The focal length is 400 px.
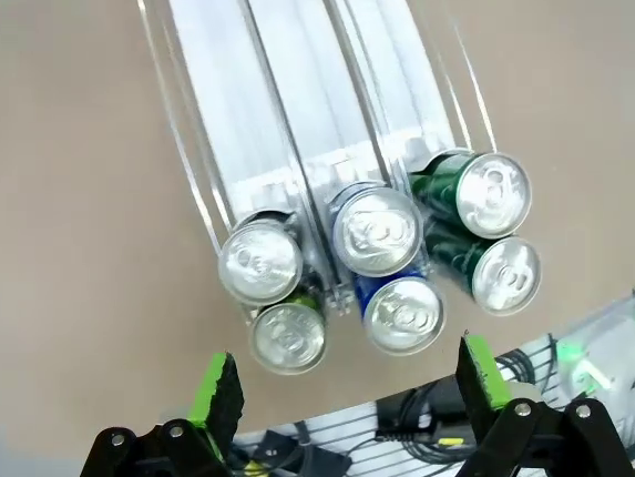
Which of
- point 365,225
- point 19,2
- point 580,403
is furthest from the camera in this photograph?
point 19,2

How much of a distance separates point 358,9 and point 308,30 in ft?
0.167

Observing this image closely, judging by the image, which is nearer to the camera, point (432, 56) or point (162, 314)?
point (432, 56)

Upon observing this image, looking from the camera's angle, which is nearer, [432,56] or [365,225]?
[365,225]

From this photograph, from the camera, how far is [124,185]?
359 millimetres

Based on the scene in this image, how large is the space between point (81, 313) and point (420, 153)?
38.8cm

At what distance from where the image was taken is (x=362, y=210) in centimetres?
22.8

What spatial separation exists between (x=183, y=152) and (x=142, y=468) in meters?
0.310

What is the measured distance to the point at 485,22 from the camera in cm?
33.5

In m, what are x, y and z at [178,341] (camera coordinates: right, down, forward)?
(-0.143, 0.106, 0.391)

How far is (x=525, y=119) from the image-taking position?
354 mm

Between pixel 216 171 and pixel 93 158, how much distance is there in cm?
13.3

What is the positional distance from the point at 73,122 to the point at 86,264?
14.8cm

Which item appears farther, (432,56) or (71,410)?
(71,410)

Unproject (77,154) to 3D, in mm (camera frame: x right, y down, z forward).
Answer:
(-244, -84, 351)

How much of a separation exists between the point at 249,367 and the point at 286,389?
46 millimetres

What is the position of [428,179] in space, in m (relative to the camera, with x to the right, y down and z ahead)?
(0.082, -0.044, 0.288)

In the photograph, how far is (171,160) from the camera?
0.355 metres

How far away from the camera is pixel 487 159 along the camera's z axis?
224 mm

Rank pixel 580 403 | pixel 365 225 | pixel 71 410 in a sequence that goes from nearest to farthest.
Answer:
1. pixel 580 403
2. pixel 365 225
3. pixel 71 410

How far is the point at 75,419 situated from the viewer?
1.353ft

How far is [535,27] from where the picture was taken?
335 millimetres

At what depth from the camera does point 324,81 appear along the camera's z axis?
1.115 ft
